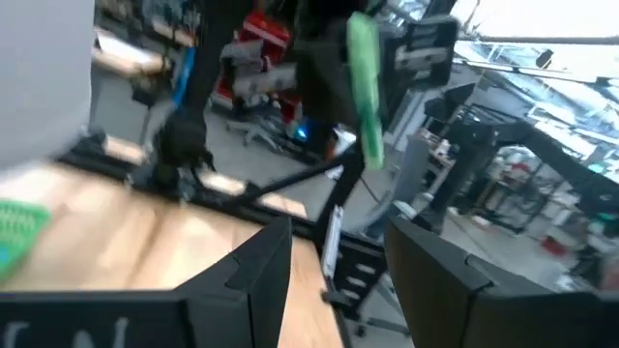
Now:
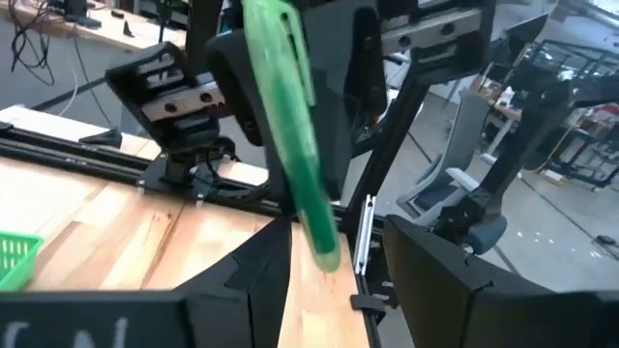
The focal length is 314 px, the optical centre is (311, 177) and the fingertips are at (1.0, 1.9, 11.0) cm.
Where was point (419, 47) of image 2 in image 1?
[411, 67]
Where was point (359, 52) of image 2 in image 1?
[386, 66]
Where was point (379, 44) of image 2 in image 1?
[393, 63]
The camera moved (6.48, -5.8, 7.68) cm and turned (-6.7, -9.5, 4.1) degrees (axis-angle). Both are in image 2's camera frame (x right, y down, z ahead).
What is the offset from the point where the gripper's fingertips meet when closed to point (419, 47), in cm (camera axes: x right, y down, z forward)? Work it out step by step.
Match in image 1: (411, 67)
Lens distortion: small
Corrected for the turn = (411, 67) rotated by (6.7, 9.5, -4.1) degrees = (469, 4)
Disparity in x = 469 - 419 = 50 px
Pixels from centre = 469 - 311 = 158 px
Depth = (focal length × move right - pixels from centre × move ahead) / disparity = (314 × 6.48 - 158 × 7.68) / 50 = (2034.72 - 1213.44) / 50 = 821.28 / 50 = 16.4 cm
Right of the camera = (x - centre x) × depth / focal length = (419 - 311) × 16.4 / 314 = 5.6 cm
Down from the camera = (y - centre y) × depth / focal length = (47 - 177) × 16.4 / 314 = -6.8 cm
From the fingertips = (right, down, depth) - fingertips = (5.6, -6.8, 16.4) - (1.0, 1.9, 11.0) = (4.6, -8.7, 5.4) cm
Between the fingers? no
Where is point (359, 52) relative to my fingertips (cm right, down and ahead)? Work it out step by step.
Match in image 1: (386, 66)
Lens distortion: small
Corrected for the turn = (386, 66) rotated by (6.7, 9.5, -4.1) degrees = (439, 7)
Disparity in x = 439 - 359 = 80 px
Pixels from centre = 439 - 311 = 128 px
Depth = (focal length × move right - pixels from centre × move ahead) / disparity = (314 × 6.48 - 128 × 7.68) / 80 = (2034.72 - 983.04) / 80 = 1051.68 / 80 = 13.1 cm
Right of the camera = (x - centre x) × depth / focal length = (359 - 311) × 13.1 / 314 = 2.0 cm
Down from the camera = (y - centre y) × depth / focal length = (52 - 177) × 13.1 / 314 = -5.2 cm
From the fingertips = (right, down, depth) - fingertips = (2.0, -5.2, 13.1) - (1.0, 1.9, 11.0) = (1.0, -7.1, 2.1) cm
Between the fingers? no
